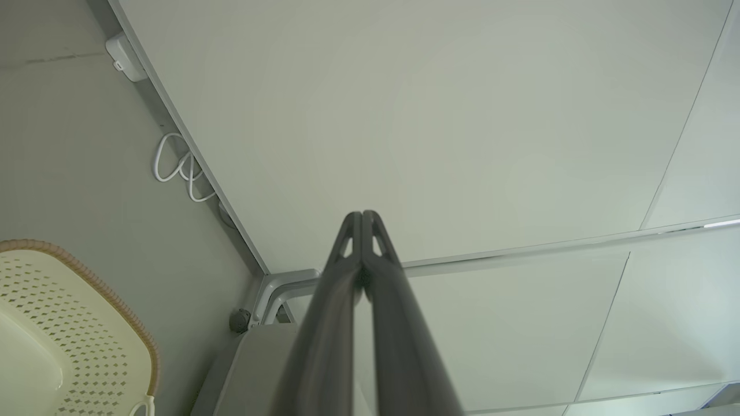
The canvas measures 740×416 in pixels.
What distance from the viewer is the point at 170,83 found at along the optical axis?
610mm

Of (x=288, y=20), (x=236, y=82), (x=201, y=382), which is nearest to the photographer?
(x=288, y=20)

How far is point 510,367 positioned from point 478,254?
0.725m

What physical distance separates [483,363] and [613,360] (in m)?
0.572

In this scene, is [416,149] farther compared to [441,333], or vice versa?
[441,333]

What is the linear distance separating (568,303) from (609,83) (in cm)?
76.5

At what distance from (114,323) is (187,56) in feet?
1.697

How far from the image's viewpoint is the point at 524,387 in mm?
1331

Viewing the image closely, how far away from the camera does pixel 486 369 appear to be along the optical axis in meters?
1.244

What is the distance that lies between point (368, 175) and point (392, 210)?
0.130 meters

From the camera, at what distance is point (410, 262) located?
0.910 metres

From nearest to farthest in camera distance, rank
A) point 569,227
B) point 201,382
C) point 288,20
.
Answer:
point 288,20 → point 201,382 → point 569,227

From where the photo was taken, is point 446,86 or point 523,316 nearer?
point 446,86

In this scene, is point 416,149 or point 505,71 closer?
point 505,71

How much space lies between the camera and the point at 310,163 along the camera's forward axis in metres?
0.719

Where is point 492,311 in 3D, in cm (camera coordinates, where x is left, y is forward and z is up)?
(-45.0, 102.7, -41.5)

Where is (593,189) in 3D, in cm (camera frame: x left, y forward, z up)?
(-59.7, 74.1, 2.6)

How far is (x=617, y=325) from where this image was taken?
1.041 meters

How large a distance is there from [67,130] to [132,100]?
177 millimetres

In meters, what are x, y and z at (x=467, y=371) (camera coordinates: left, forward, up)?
(-0.439, 1.256, -0.779)

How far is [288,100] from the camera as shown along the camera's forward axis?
632 mm

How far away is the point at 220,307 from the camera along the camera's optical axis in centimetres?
79.7

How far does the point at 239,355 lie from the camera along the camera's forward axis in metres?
0.646
